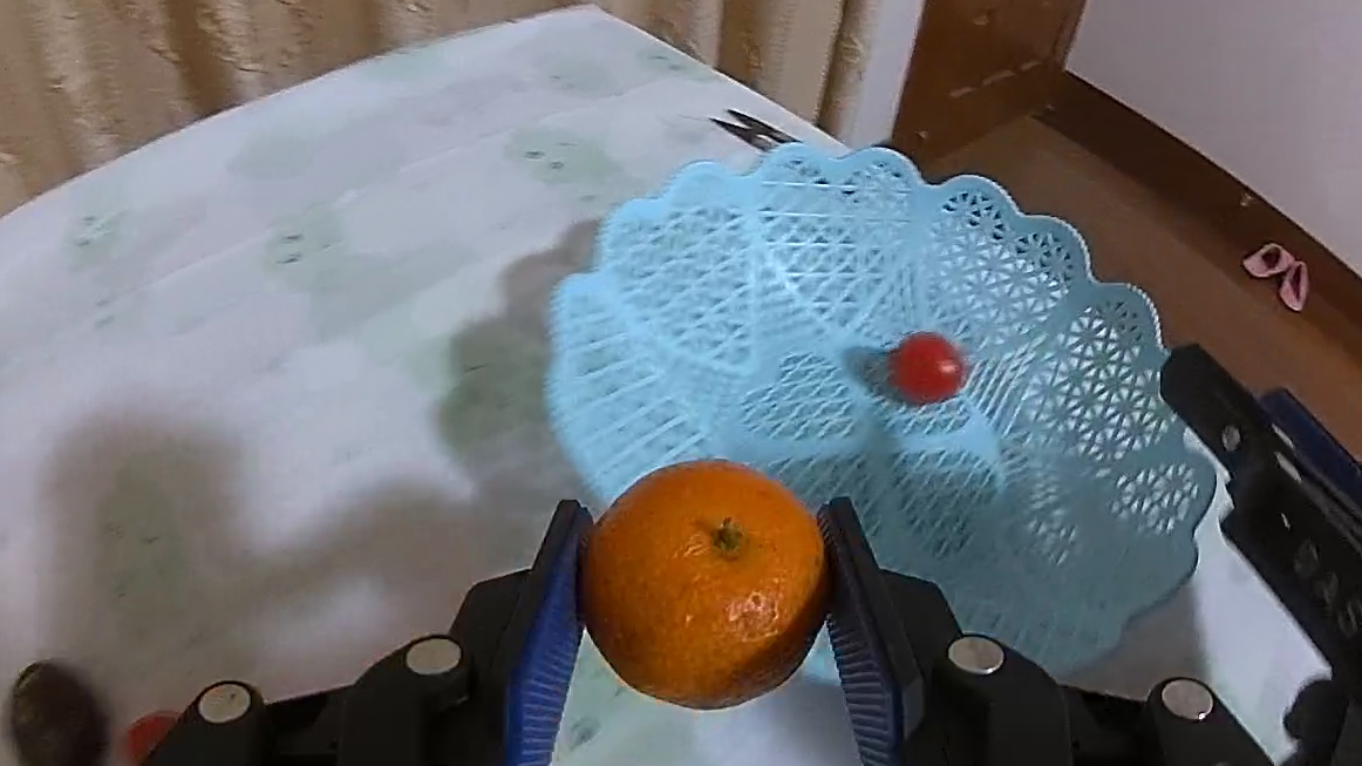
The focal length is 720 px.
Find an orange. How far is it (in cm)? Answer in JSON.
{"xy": [701, 574], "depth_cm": 9.3}
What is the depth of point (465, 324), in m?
0.27
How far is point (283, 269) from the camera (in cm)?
28.3
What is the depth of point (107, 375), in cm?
22.9
